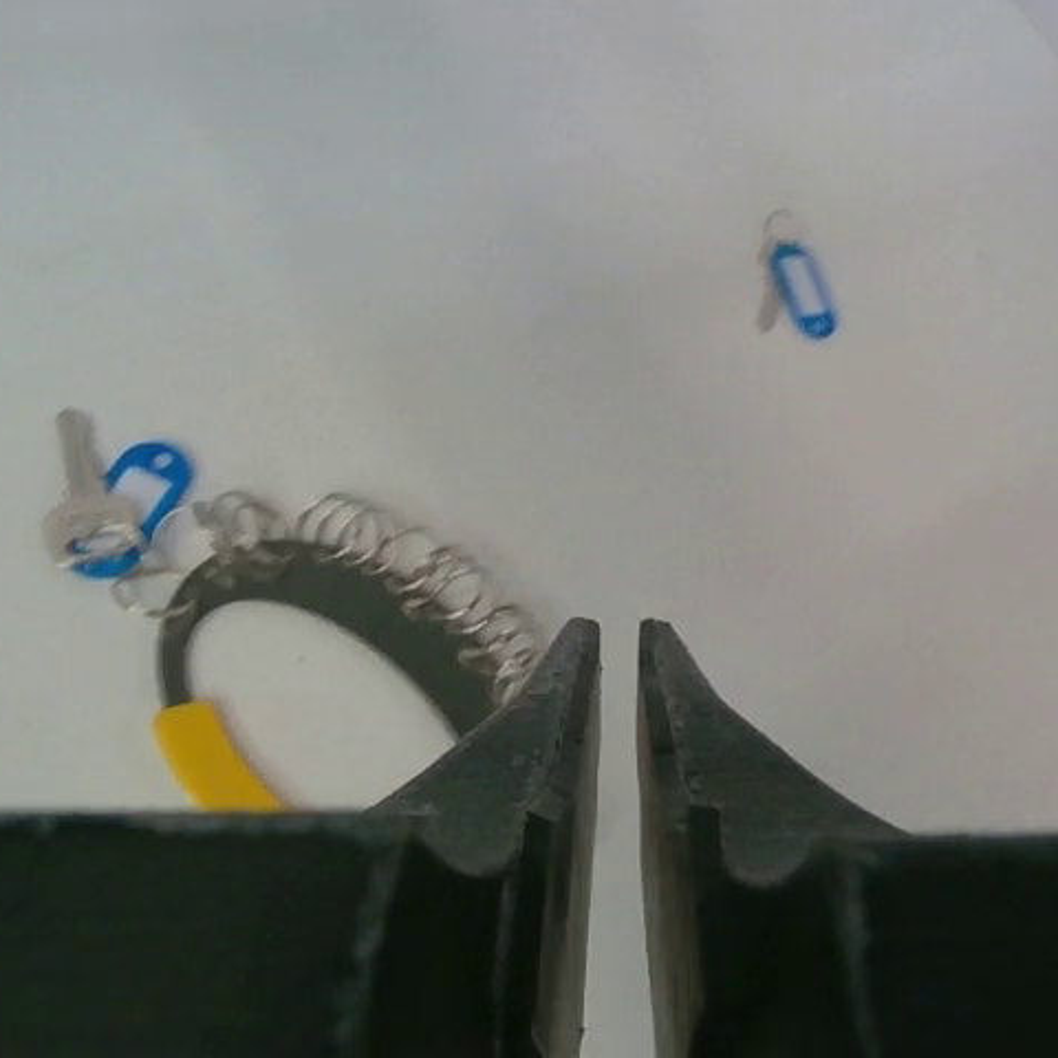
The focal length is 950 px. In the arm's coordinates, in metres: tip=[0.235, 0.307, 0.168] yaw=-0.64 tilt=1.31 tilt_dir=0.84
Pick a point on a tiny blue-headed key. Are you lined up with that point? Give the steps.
Tiny blue-headed key: at (155, 457)
Spot straight below the gripper: (446, 782)
Gap right in the picture ≈ -0.099 m
Gap up in the picture ≈ 0.096 m
Picture right, in the arm's axes = (cos(yaw), sin(yaw)) = (cos(-0.64), sin(-0.64)) = (0.802, -0.597)
Picture up, in the arm's axes = (-sin(yaw), cos(yaw)) = (0.597, 0.802)
Move = gap right × picture right + gap up × picture up = -0.099 × (0.802, -0.597) + 0.096 × (0.597, 0.802) = (-0.022, 0.136) m
New position = tip + move = (0.235, 0.307) + (-0.022, 0.136) = (0.213, 0.443) m
Length of the move = √((-0.022)² + 0.136²) = 0.138 m
Lined up (within 0.02 m)? 0.138 ≥ 0.02, so no
